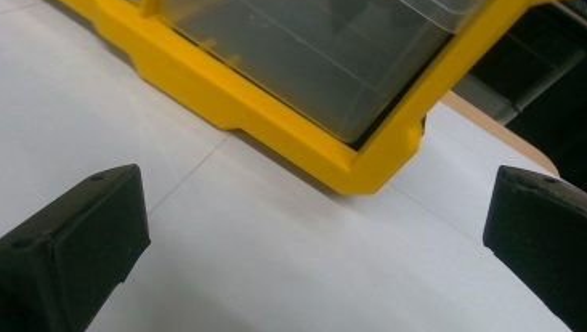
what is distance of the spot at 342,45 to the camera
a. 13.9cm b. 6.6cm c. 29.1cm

a

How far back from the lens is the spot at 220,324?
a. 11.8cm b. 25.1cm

a

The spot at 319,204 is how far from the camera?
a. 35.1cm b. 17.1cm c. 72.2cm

b

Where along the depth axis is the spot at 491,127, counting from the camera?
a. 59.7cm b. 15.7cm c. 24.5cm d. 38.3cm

d

